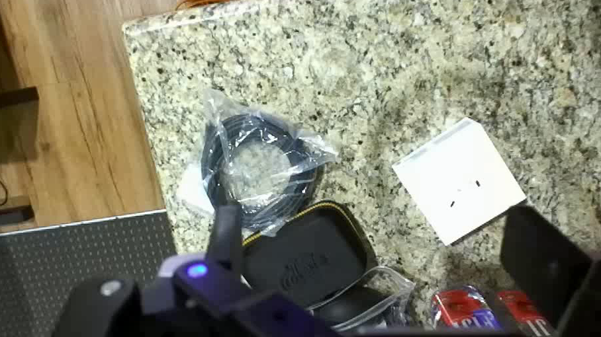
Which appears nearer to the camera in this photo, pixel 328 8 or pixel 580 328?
pixel 580 328

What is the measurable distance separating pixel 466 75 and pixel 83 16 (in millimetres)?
1204

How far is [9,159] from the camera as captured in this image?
1.489m

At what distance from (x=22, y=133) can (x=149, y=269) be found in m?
0.575

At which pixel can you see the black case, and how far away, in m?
(312, 258), 0.534 m

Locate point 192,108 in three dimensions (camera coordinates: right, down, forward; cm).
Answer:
(-12.4, -6.9, 55.3)

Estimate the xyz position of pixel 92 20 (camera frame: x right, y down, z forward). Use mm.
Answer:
(-592, -422, 1377)

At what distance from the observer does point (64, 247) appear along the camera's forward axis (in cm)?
156.8

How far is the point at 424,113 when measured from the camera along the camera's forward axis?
0.549 meters

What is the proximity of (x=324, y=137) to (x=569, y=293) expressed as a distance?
1.440ft

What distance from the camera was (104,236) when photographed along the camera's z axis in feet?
5.094

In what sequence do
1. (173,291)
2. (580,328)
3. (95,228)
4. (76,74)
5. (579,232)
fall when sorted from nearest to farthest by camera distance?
(580,328) → (173,291) → (579,232) → (76,74) → (95,228)

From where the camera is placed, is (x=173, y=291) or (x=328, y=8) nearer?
(x=173, y=291)

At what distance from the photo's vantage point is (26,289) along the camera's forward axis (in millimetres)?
1611

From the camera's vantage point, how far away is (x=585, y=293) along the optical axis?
10.3 centimetres

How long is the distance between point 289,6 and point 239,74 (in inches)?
3.59

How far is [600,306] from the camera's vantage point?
0.097m

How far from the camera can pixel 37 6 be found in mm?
1369
